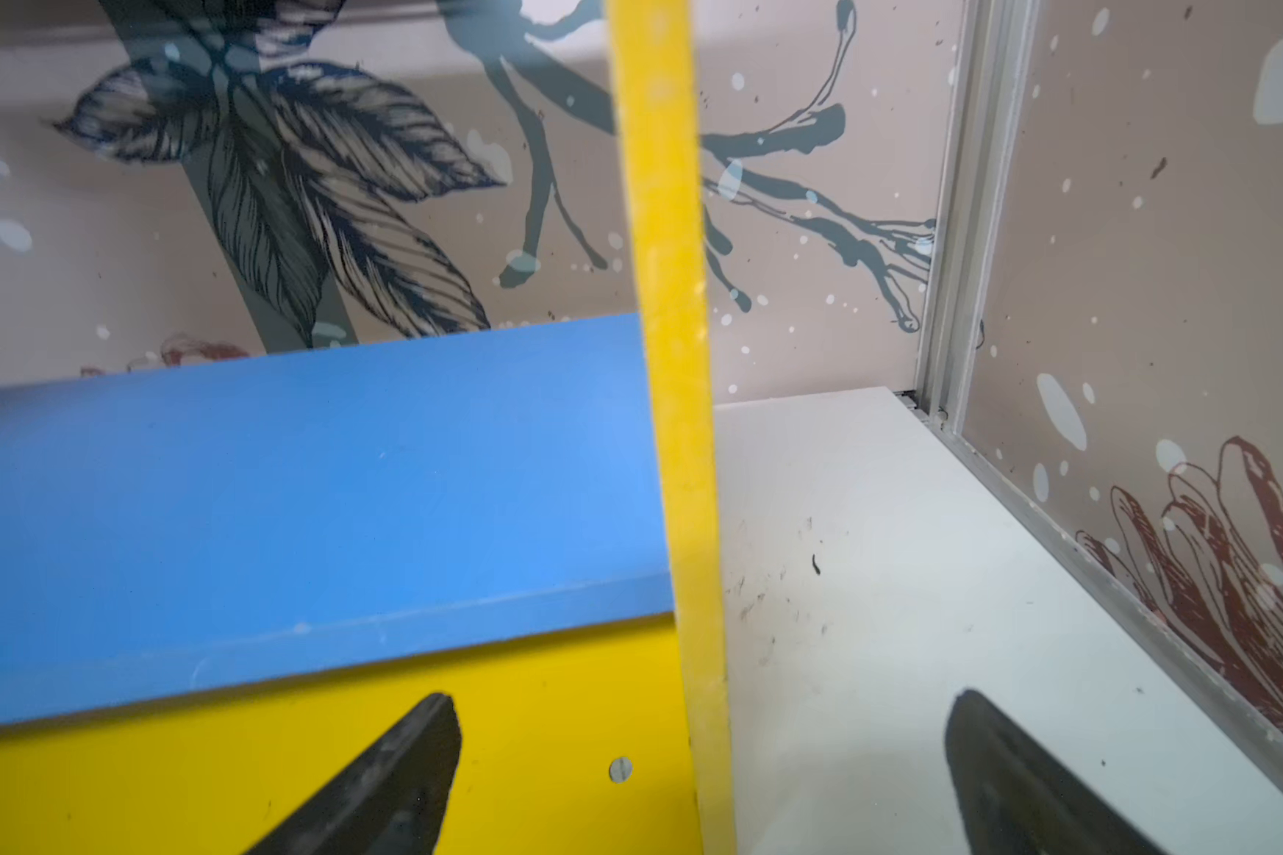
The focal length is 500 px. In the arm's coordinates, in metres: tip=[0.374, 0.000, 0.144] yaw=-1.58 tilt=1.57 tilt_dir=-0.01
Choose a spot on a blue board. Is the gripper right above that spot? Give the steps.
Blue board: pixel (287, 514)
Spot straight below the gripper: (698, 715)
Offset right in the picture ≈ -0.120 m
Offset up in the picture ≈ 0.058 m
Picture right, in the arm's axes = (cos(yaw), sin(yaw)) = (cos(-1.58), sin(-1.58)) = (-0.009, -1.000)
Picture up, in the arm's axes = (-sin(yaw), cos(yaw)) = (1.000, -0.009)
Move = offset right * picture right + offset up * picture up = -0.120 * (-0.009, -1.000) + 0.058 * (1.000, -0.009) = (0.059, 0.119) m
New position = tip + move = (0.374, 0.000) + (0.059, 0.119) = (0.433, 0.119) m
Distance to move = sqrt(0.059^2 + 0.119^2) = 0.133 m
Lined up (within 0.02 m)? 0.133 >= 0.02, so no
